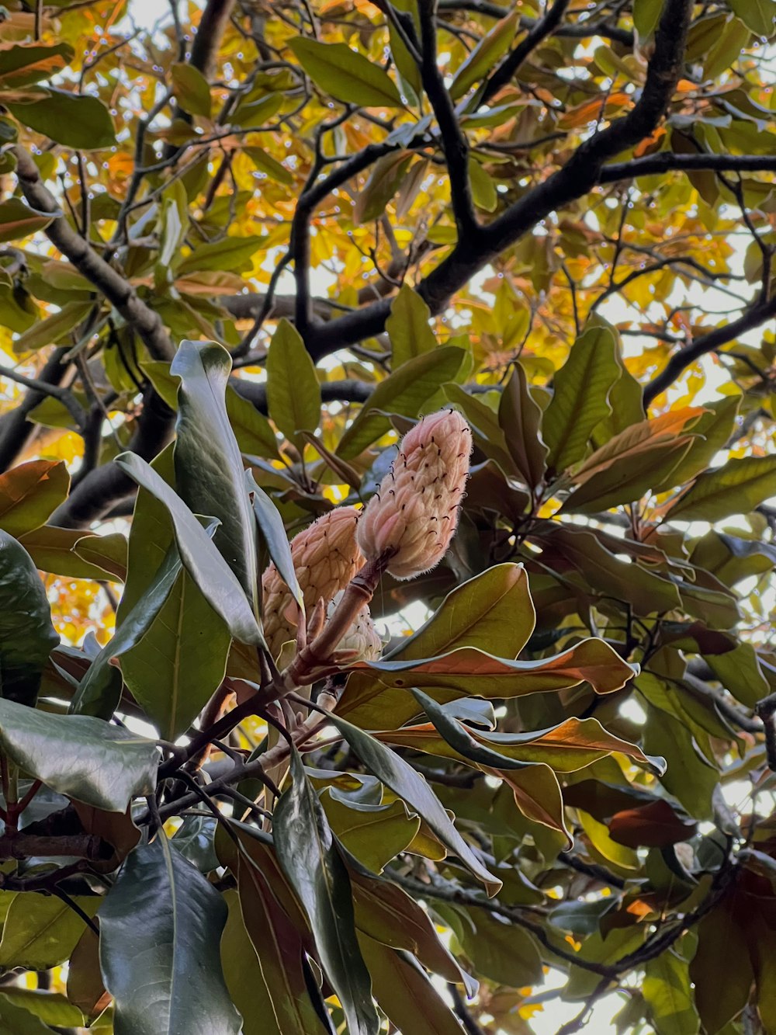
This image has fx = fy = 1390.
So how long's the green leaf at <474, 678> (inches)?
6.3 in
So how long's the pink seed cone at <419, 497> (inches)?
3.8 in
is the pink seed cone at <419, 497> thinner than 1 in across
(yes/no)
no
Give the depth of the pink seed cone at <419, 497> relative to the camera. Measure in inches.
30.2 in
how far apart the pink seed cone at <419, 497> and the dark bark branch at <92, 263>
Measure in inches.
37.2 in
